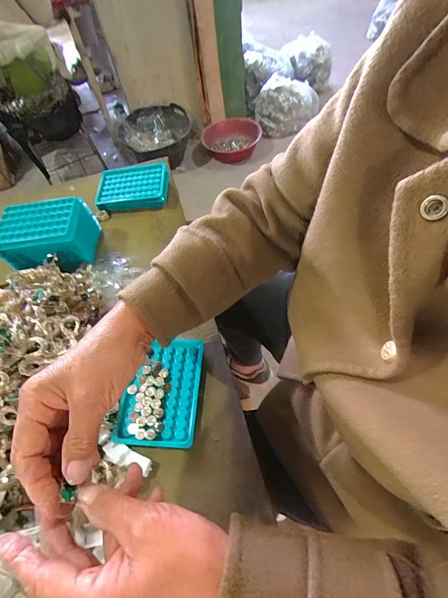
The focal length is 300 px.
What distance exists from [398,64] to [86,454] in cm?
31.5

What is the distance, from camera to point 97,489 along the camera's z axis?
21.0 cm

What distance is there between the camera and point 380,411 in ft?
0.62

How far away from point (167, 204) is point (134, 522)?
19.22 inches

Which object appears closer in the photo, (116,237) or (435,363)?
(435,363)

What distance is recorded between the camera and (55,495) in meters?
0.20

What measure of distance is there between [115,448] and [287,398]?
0.758ft

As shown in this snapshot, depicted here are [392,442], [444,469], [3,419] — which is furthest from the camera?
[3,419]

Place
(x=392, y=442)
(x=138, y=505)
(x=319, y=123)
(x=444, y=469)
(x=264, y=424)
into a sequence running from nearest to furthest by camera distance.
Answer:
(x=444, y=469)
(x=392, y=442)
(x=138, y=505)
(x=319, y=123)
(x=264, y=424)

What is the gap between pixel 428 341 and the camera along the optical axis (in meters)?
0.19

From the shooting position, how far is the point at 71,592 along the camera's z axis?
16.6 centimetres

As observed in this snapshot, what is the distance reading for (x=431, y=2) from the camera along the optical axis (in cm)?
15.8

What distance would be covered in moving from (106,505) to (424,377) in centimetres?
22.1

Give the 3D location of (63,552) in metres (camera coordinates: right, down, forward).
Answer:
(-0.106, 0.168, 0.200)

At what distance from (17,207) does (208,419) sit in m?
0.43

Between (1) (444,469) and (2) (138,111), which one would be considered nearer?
(1) (444,469)

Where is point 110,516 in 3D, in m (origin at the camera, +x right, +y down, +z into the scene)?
(-0.072, 0.139, 0.193)

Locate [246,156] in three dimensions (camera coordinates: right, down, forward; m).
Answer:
(0.132, -0.854, 1.807)

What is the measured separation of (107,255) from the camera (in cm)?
51.0

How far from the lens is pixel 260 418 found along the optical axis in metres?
0.45

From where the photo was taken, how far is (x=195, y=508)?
0.30m

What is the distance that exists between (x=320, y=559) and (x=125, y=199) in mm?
548

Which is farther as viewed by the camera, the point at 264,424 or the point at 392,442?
the point at 264,424
